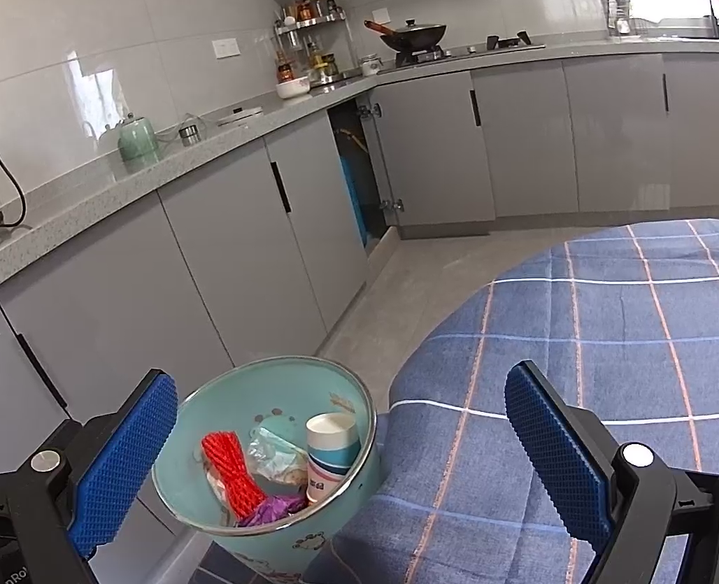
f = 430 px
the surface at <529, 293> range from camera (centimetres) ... 42
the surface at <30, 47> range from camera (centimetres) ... 87
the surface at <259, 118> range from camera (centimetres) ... 102
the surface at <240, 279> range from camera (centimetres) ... 101
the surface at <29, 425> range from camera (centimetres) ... 52
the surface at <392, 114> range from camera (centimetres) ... 173
